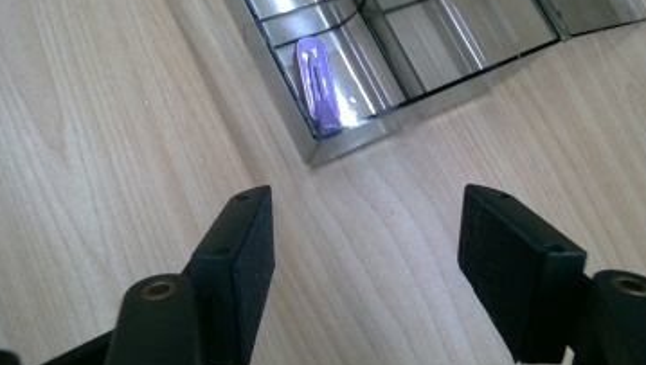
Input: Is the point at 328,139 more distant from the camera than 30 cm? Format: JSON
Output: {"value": false}
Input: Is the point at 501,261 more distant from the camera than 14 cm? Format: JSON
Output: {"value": false}
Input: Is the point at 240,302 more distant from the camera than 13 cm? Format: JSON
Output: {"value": false}
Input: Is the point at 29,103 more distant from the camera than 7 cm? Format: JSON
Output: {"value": true}
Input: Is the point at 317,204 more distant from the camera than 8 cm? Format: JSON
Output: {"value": true}
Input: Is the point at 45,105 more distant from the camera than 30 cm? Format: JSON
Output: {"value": false}
